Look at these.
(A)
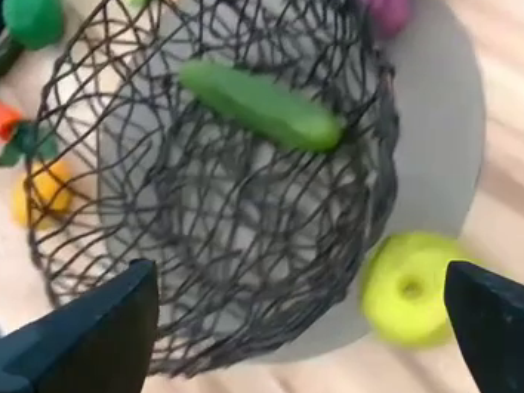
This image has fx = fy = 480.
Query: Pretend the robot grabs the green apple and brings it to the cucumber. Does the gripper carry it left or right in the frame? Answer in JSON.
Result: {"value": "left"}
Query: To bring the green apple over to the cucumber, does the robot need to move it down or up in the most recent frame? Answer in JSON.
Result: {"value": "up"}
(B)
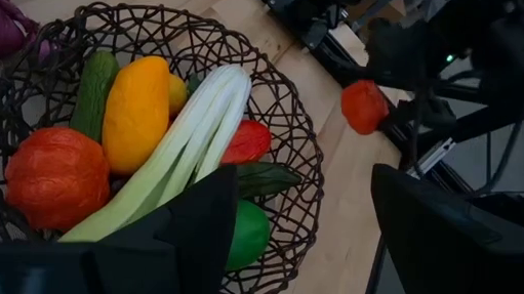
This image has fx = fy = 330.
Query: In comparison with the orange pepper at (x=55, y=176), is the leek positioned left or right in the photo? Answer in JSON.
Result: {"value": "right"}
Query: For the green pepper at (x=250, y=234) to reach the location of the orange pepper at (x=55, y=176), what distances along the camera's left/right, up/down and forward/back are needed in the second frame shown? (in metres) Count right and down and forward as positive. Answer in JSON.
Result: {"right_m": -0.130, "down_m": -0.071, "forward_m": -0.092}
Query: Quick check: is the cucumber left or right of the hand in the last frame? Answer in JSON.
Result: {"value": "left"}
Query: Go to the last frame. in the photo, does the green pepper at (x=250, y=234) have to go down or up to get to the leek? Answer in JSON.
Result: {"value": "up"}
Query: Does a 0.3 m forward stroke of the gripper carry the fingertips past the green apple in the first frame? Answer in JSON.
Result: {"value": true}
